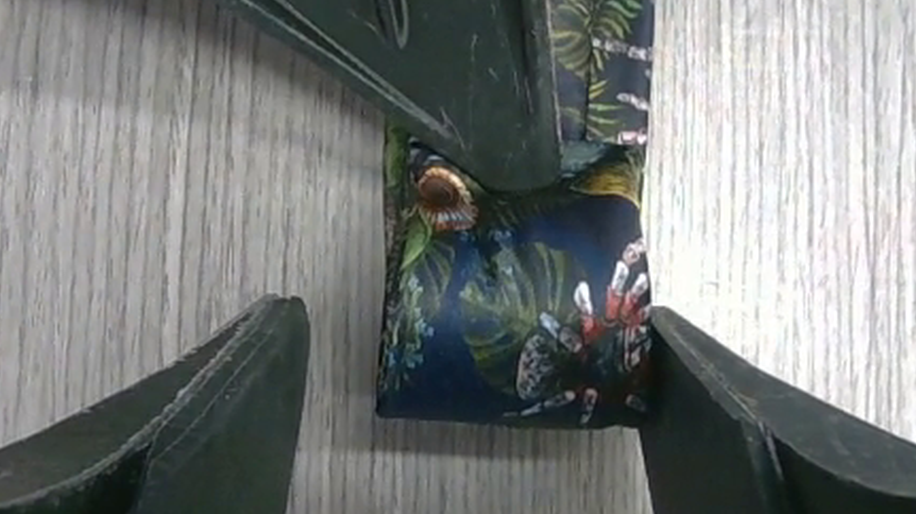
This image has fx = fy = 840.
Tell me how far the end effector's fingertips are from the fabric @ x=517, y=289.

It's 31 mm.

